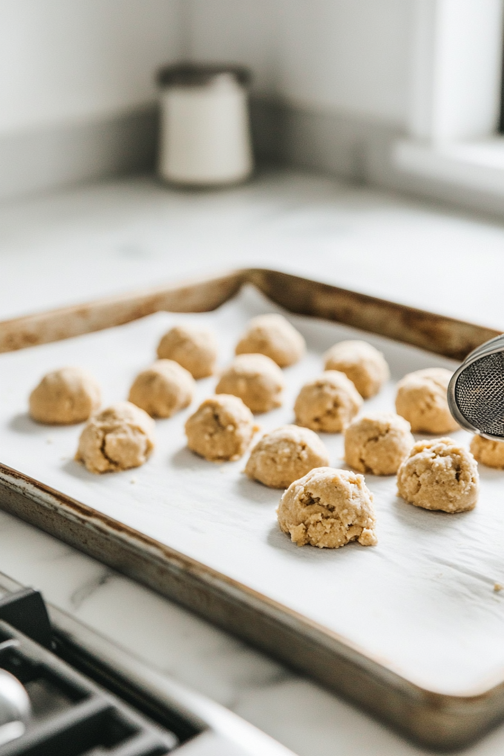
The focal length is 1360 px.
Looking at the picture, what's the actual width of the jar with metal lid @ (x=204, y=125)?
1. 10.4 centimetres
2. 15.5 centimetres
1. 10.4 centimetres

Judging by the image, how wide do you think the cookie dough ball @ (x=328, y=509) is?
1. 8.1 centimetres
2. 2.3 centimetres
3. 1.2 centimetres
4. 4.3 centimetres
4. 4.3 centimetres

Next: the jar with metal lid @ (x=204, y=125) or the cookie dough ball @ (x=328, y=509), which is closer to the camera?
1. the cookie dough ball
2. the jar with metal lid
1. the cookie dough ball

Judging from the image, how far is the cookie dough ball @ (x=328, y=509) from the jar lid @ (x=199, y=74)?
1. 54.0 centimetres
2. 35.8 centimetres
1. 54.0 centimetres

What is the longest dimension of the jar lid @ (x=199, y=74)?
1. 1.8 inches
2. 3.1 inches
2. 3.1 inches

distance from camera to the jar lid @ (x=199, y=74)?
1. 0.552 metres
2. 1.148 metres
2. 1.148 metres

